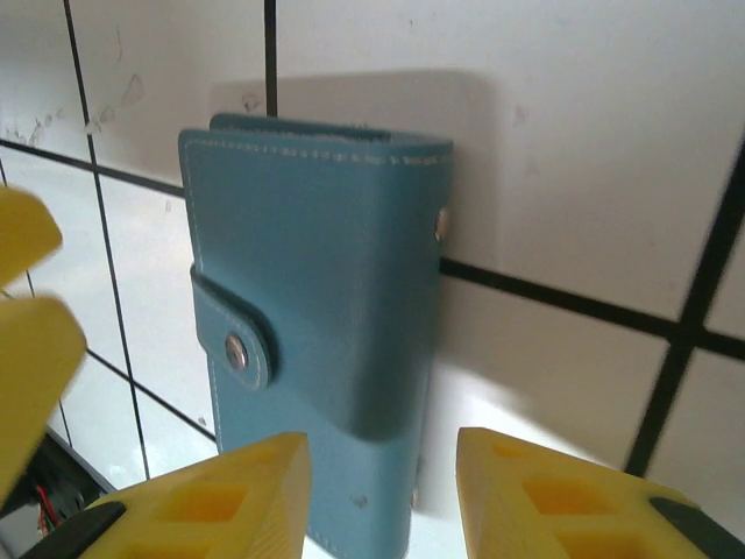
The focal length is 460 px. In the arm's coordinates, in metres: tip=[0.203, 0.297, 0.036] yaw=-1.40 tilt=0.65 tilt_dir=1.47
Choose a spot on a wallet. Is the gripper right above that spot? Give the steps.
Wallet: at (319, 220)
Where the gripper would land: (405, 433)
Offset right in the image ≈ -0.015 m
Offset up in the image ≈ 0.046 m
Image right, in the arm's axes = (cos(yaw), sin(yaw)) = (cos(-1.40), sin(-1.40)) = (0.170, -0.985)
Image up, in the arm's axes = (-sin(yaw), cos(yaw)) = (0.985, 0.170)
Move = offset right × image right + offset up × image up = -0.015 × (0.170, -0.985) + 0.046 × (0.985, 0.170) = (0.043, 0.023) m
Target = tip + move = (0.203, 0.297) + (0.043, 0.023) = (0.246, 0.320) m
Length of the move = √(0.043² + 0.023²) = 0.049 m
Lined up (within 0.02 m)? 0.049 ≥ 0.02, so no
